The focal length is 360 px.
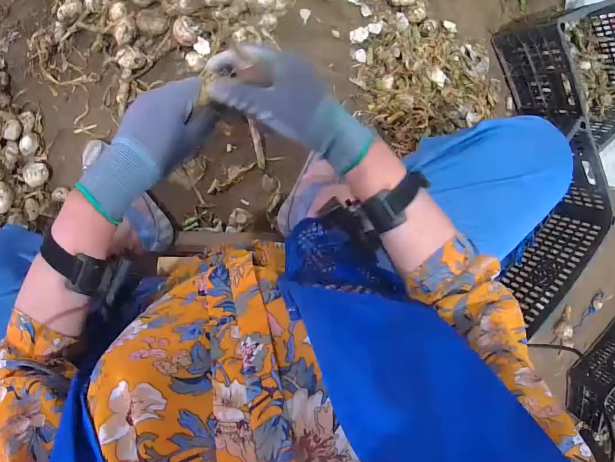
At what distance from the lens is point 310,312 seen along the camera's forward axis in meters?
0.193

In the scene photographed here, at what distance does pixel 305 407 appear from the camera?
0.585ft

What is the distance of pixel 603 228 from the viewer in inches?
24.53

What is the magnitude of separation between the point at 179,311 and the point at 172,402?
7.6 centimetres

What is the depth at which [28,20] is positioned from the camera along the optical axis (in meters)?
0.479

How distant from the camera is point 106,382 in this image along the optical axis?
0.174 metres

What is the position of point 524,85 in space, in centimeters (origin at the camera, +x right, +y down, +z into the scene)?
(52.3, -33.8, 67.9)

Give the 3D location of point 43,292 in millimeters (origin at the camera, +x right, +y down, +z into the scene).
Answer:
(-226, 56, 240)

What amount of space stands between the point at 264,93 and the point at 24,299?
0.284m

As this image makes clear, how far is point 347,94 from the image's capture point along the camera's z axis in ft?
2.159

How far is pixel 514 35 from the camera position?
2.022ft

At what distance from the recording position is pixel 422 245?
0.322m

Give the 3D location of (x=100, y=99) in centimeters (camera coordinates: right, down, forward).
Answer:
(-40.5, -25.3, 57.4)

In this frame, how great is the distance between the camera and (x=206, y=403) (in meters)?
0.181

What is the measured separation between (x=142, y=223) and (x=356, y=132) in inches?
16.33

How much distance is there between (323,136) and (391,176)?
71 millimetres
